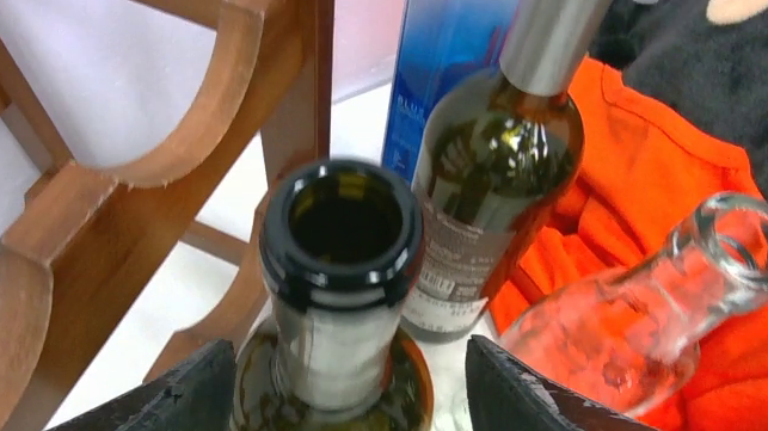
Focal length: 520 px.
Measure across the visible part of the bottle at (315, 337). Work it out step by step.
Physical size ≈ 5.5 cm
Edge pixels: (255, 330), (417, 349)
Apparent size = √((417 − 255)² + (349 − 330)²) = 163 px
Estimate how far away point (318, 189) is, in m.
0.09
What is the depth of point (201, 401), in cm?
11.2
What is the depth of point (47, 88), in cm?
34.3
